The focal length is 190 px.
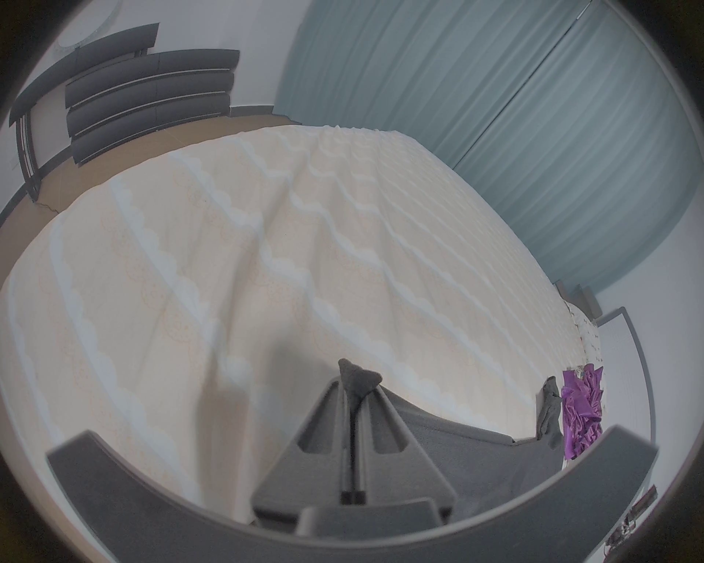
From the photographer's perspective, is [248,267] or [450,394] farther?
[450,394]

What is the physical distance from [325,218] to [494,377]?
278mm

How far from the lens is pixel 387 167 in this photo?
378 millimetres

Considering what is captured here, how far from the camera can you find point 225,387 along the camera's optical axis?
88 millimetres

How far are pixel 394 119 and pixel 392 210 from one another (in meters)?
1.32

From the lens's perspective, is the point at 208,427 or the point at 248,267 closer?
the point at 208,427

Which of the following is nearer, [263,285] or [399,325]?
[263,285]

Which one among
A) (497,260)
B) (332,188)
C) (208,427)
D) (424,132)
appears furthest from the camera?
(424,132)

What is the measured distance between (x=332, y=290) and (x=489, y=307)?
26.0 centimetres

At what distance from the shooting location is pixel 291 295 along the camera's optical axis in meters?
0.14

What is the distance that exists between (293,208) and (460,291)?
0.23 meters

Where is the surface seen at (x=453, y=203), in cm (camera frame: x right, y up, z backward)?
(28.2, 21.6, -46.6)

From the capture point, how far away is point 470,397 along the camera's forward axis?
159 millimetres

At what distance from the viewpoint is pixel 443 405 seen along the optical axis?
0.14m

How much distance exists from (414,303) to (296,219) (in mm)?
144

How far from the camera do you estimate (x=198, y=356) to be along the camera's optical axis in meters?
0.09

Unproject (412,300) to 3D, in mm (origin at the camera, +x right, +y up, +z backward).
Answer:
(63, -19, -190)

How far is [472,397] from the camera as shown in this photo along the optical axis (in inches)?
6.24

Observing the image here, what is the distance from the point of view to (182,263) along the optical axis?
11.0 centimetres

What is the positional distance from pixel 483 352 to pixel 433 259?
140mm

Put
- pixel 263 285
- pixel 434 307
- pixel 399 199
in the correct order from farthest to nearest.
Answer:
pixel 399 199
pixel 434 307
pixel 263 285

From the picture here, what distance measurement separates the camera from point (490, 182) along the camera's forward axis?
40.21 inches

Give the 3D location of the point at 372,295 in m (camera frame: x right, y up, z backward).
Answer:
(0.019, -0.013, -0.169)
